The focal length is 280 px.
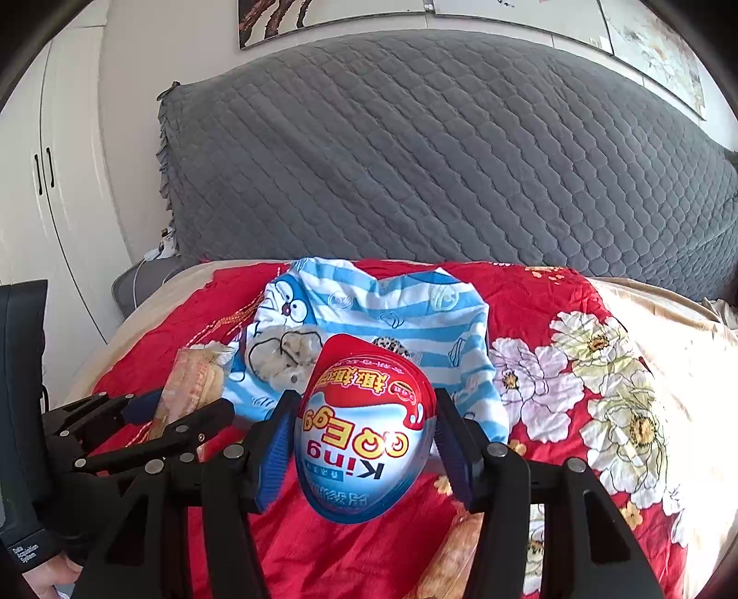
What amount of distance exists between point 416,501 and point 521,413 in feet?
0.464

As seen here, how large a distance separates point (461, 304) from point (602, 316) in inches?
9.76

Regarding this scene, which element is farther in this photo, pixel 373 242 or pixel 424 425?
pixel 373 242

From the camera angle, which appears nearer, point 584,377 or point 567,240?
point 584,377

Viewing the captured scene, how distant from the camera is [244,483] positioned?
6.2 centimetres

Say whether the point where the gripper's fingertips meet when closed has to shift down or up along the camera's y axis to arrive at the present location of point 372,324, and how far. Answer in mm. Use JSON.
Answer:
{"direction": "up", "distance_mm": 33}

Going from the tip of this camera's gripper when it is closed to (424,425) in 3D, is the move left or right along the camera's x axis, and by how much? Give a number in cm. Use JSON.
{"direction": "right", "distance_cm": 1.9}

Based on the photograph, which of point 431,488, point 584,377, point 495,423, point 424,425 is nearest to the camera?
point 424,425

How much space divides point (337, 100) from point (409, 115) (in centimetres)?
16.4

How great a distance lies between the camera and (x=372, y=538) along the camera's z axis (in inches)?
7.24

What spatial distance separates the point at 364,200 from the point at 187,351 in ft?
1.687

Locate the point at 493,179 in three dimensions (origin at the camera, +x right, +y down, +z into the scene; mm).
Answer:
(267, -300, 497)

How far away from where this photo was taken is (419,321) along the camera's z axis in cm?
37.5

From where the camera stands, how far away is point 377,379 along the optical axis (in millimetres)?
92

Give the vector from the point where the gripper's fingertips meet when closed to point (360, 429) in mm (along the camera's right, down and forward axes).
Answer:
(-3, -4, -48)

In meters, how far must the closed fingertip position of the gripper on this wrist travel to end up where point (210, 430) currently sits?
0.093

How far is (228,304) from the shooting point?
1.583ft

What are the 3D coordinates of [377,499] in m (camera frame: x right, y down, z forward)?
(0.004, 0.059, 0.080)

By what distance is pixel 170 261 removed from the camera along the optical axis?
2.859ft

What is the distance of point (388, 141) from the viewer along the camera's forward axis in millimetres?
507

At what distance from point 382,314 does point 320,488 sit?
0.314m

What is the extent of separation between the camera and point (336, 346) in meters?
0.118

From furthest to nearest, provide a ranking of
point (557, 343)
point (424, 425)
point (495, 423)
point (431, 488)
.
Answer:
point (557, 343), point (431, 488), point (495, 423), point (424, 425)

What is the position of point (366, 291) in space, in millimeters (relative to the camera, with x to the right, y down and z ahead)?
(1, -43, 397)

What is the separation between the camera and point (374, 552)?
0.173m

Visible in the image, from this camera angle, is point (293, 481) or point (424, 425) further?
point (293, 481)

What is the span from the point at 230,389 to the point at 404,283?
25.2 cm
